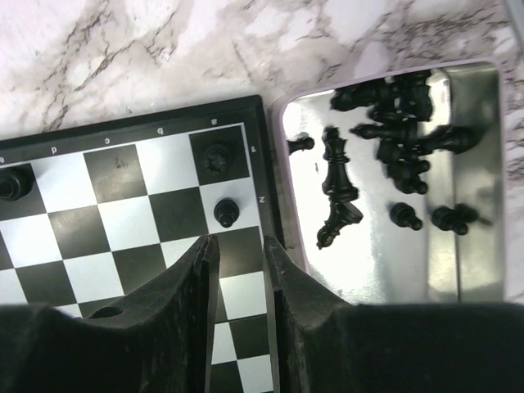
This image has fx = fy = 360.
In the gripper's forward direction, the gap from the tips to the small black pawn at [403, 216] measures 6cm.
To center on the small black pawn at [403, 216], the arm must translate right.
